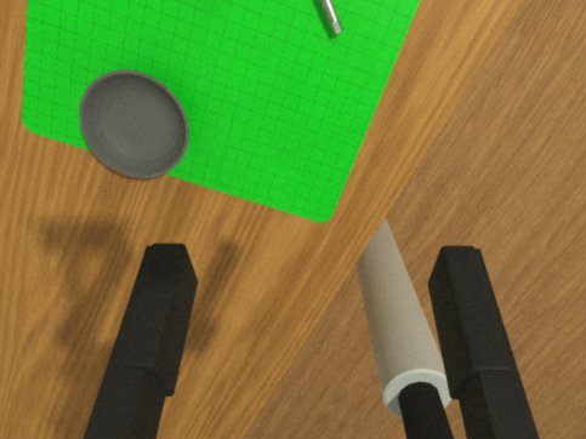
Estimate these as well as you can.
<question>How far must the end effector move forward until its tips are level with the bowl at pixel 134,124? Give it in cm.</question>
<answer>25</answer>
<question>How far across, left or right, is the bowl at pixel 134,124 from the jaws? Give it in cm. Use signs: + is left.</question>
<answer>17</answer>
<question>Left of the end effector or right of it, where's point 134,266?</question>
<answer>left</answer>
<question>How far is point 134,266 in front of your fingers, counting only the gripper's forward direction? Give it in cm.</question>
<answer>19</answer>
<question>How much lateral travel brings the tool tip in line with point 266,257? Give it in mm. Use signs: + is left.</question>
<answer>52</answer>
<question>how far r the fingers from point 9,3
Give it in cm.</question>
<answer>39</answer>
